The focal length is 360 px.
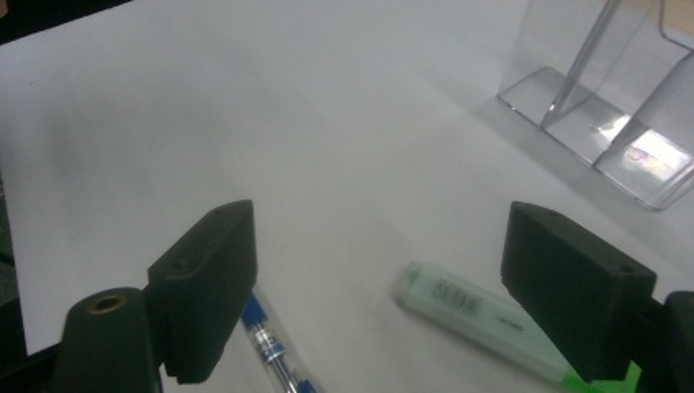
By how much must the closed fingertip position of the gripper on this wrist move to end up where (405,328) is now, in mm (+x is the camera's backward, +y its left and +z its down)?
(-69, -21, 61)

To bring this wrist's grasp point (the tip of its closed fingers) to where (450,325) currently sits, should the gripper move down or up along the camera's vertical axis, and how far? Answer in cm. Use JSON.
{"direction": "down", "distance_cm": 5.5}

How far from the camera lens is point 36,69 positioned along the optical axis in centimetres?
32.4

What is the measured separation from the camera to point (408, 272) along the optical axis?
191 mm

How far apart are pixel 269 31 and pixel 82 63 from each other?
0.570ft

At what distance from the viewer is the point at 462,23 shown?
31.6 cm

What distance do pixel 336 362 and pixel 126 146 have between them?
219 millimetres

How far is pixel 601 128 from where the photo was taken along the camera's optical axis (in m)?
0.205

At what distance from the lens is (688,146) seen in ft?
0.569

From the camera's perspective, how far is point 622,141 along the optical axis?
0.199 m

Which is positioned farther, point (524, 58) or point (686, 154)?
point (524, 58)

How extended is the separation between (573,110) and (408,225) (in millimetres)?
123

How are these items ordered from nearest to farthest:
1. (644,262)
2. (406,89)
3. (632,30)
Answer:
1. (632,30)
2. (644,262)
3. (406,89)

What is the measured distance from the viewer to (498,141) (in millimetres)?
243

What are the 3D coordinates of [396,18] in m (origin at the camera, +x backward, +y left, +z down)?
(-0.327, -0.047, -0.164)

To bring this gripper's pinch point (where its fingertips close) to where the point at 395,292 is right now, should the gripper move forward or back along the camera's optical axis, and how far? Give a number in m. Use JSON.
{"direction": "forward", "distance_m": 0.080}

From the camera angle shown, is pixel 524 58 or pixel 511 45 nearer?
pixel 524 58

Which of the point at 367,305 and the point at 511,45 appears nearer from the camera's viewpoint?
the point at 367,305

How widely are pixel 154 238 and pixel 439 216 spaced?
177mm

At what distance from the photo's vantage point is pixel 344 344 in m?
0.180

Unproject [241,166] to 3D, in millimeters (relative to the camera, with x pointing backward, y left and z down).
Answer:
(-247, 73, -21)

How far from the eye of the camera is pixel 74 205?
0.787 ft

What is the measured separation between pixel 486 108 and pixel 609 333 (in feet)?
0.740

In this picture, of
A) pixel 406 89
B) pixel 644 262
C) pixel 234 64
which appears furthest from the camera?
pixel 234 64

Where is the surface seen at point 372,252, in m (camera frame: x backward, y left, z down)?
(-0.205, -0.015, 0.033)

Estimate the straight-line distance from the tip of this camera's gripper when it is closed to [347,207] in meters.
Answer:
0.111

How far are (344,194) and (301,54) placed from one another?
149 millimetres
